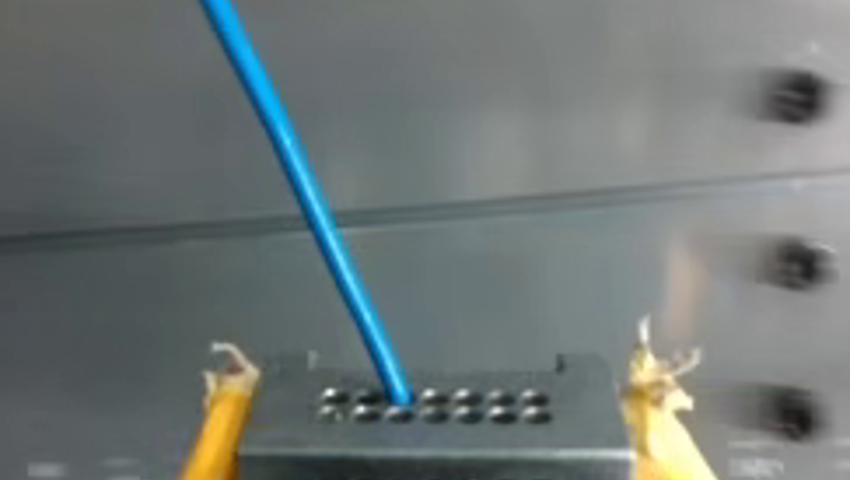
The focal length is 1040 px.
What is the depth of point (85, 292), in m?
0.235
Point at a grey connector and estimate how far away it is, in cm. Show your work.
Pixel: (428, 464)
Opposite edges: (246, 434), (624, 434)
Apparent span = 624 - 246 = 378 px
Physical span ~ 4.1 cm
Distance = focal length * physical span / apparent span = 1040 * 4.1 / 378 = 11.3 cm
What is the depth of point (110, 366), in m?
0.239
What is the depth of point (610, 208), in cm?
20.7
